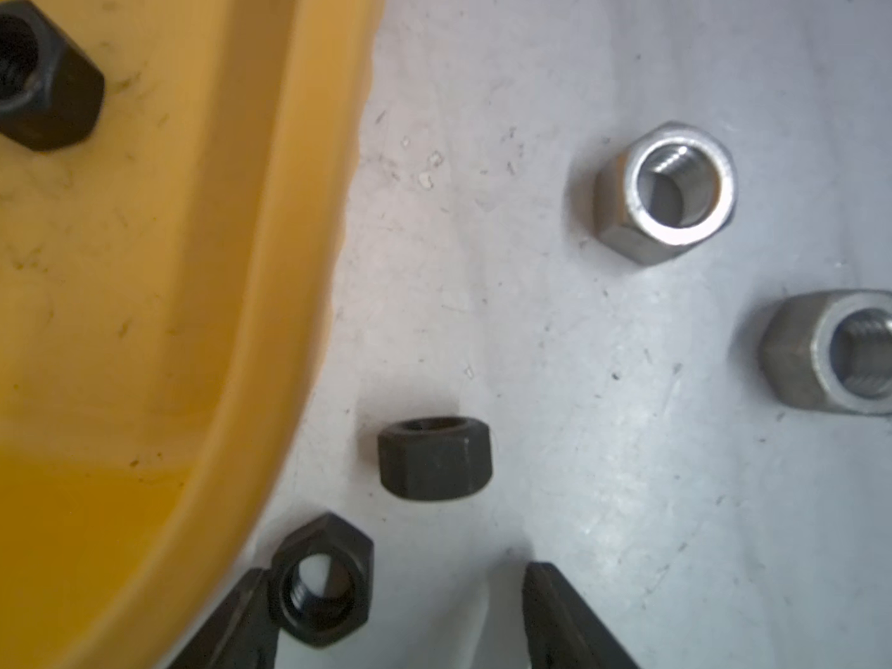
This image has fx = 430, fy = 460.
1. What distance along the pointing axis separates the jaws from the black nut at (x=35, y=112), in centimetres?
Still 3.1cm.
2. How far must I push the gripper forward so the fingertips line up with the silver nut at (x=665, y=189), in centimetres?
Close to 3.4cm.
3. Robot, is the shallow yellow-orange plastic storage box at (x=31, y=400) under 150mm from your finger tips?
Yep
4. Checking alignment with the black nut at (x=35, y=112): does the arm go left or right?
Confirmed: left.
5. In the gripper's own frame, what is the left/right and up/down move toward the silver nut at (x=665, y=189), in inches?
Move the gripper 2.4in right and 2.9in up.
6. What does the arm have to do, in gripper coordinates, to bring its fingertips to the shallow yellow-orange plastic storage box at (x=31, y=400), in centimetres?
It's 7.8cm left, 3.4cm up and 1.6cm forward.
